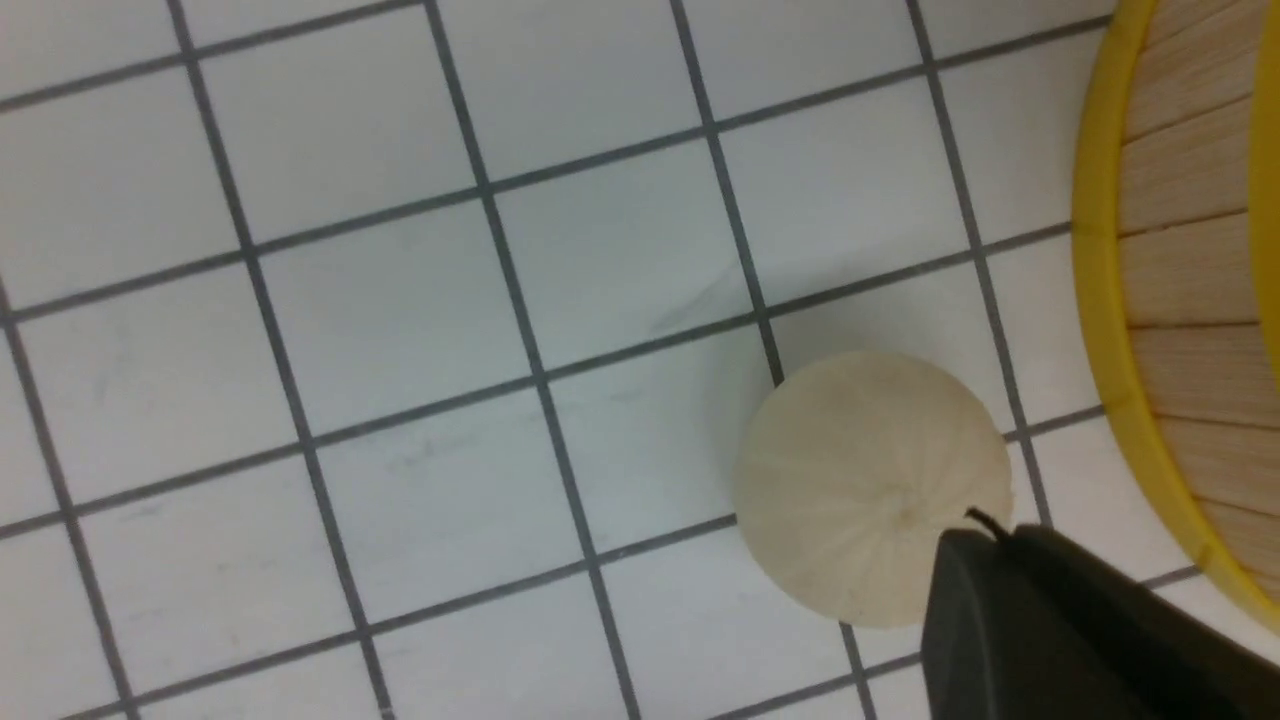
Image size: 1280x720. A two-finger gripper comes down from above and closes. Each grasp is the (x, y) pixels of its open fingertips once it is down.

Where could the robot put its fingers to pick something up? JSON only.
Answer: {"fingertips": [[767, 645], [927, 309]]}

